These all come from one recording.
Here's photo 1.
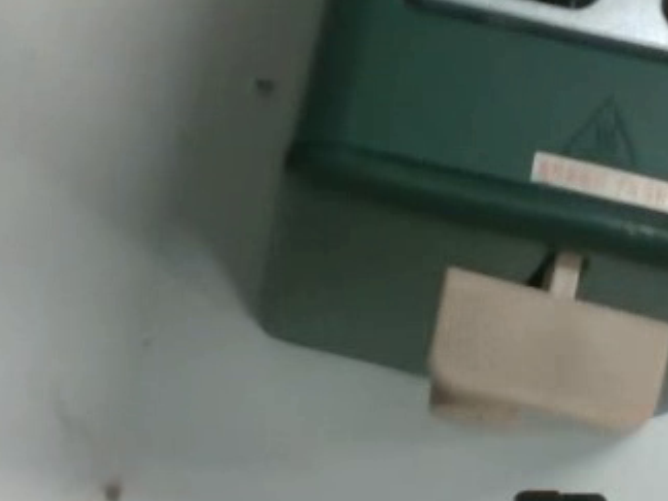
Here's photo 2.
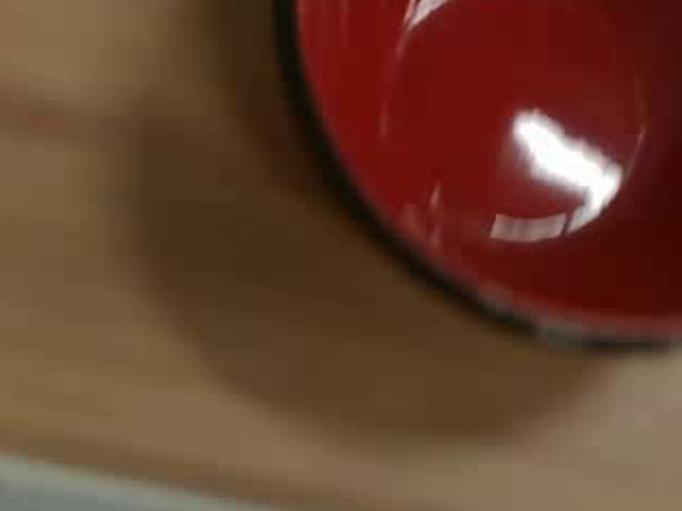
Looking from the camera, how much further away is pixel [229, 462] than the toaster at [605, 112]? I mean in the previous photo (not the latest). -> 13.1 centimeters behind.
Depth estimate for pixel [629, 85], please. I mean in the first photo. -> Depth: 25.8 centimeters.
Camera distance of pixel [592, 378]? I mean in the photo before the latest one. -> Around 25.6 centimeters.
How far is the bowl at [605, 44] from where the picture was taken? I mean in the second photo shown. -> 37.0 centimeters, roughly.
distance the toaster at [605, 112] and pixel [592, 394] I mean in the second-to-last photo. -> About 5.8 centimeters apart.
